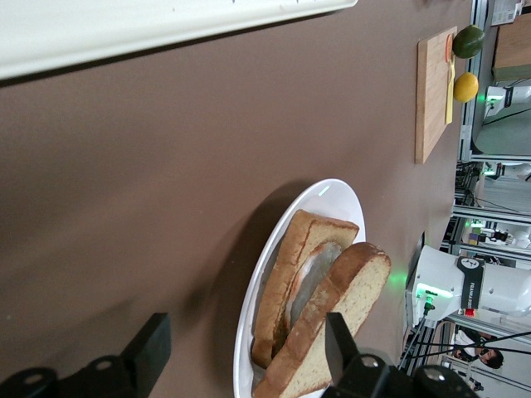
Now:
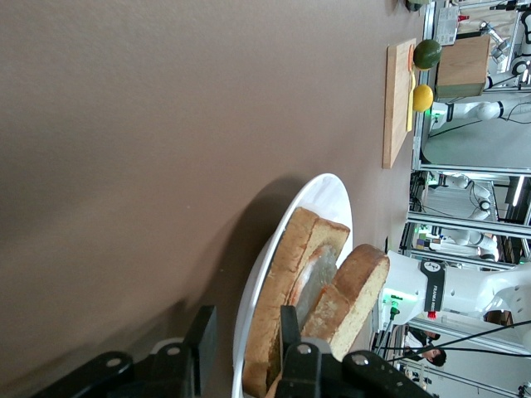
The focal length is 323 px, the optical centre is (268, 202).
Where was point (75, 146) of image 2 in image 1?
[113, 174]
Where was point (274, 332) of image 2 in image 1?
[277, 314]
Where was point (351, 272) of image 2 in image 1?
[343, 267]
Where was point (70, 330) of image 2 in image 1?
[112, 301]
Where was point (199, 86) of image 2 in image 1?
[208, 117]
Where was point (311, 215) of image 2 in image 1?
[308, 217]
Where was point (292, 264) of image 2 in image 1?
[293, 259]
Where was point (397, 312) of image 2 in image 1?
[432, 307]
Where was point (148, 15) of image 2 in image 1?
[164, 71]
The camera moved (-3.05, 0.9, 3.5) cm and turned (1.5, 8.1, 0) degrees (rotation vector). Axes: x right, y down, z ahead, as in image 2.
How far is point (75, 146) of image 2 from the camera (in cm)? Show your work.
Same point in image 1: (113, 174)
Lens distortion: small
Corrected for the turn = (113, 174) rotated by (-1.5, -8.1, 0) degrees = (53, 181)
Parallax in y = 181 − 146 = 35 px
Pixels from centre = 181 − 202 = -21 px
Depth = (focal length × move down − pixels from centre × move ahead) / parallax = (323 × 0.9 − (-21) × 3.5) / 35 = (290.7 − (-73.5)) / 35 = 364.2 / 35 = 10.4 cm
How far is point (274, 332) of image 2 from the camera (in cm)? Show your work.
Same point in image 1: (277, 314)
Lens distortion: small
Corrected for the turn = (277, 314) rotated by (-1.5, -8.1, 0) degrees = (231, 324)
Parallax in x = 231 − 274 = -43 px
Pixels from centre = 231 − 268 = -37 px
Depth = (focal length × move right − pixels from centre × move ahead) / parallax = (323 × (-3.05) − (-37) × 3.5) / (-43) = (-985.15 − (-129.5)) / (-43) = -855.65 / (-43) = 19.9 cm
